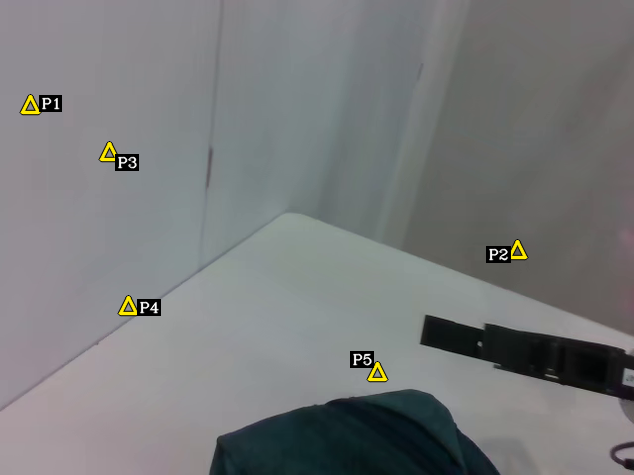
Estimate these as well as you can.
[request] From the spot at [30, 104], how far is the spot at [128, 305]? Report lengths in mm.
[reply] 241
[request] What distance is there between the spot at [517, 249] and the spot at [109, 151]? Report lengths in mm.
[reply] 1250
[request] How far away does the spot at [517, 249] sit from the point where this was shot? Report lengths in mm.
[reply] 1510
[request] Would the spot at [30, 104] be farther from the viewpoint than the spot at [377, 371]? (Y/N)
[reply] N
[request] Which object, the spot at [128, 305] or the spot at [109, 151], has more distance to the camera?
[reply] spot at [128, 305]
